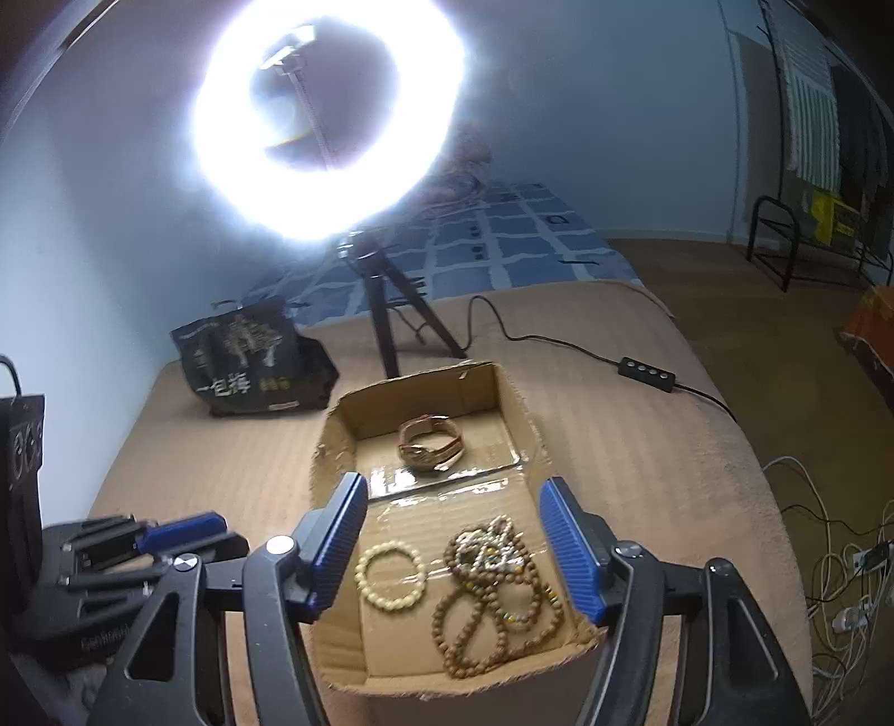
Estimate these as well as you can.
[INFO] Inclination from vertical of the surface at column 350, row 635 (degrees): 10 deg
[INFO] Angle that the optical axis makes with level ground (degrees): 37 deg
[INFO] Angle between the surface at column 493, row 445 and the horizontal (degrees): 0 deg
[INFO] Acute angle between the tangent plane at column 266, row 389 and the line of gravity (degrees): 18 deg
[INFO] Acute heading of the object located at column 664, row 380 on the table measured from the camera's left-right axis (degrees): 42 deg
